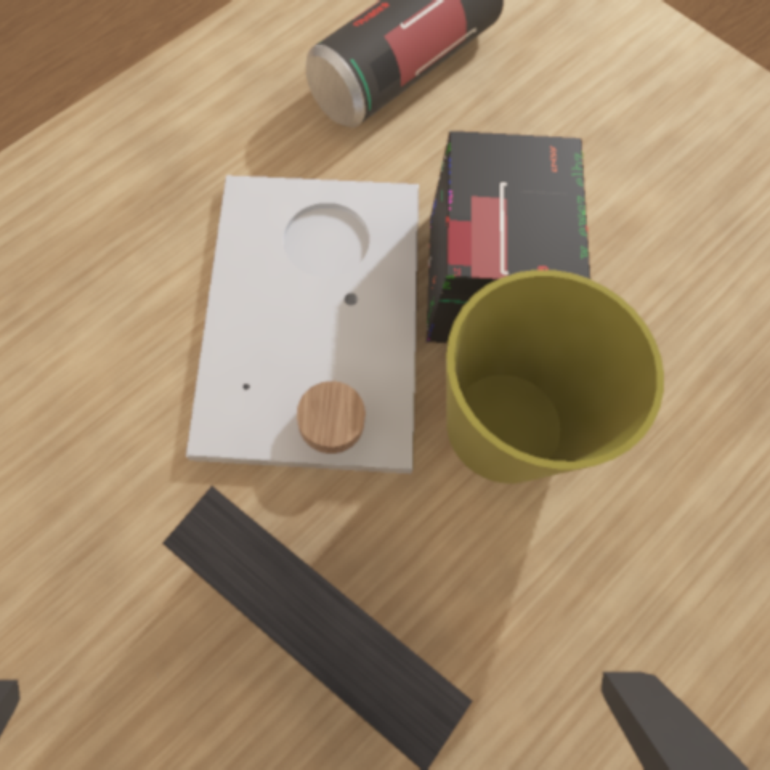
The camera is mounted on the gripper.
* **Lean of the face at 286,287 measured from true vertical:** 90°
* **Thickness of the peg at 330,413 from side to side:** 4 cm
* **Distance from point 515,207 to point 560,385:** 10 cm
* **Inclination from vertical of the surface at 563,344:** 9°
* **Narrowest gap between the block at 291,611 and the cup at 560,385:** 8 cm
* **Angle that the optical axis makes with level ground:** 69°
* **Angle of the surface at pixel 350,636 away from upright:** 90°
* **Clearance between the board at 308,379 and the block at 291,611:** 3 cm
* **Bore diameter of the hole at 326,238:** 5 cm
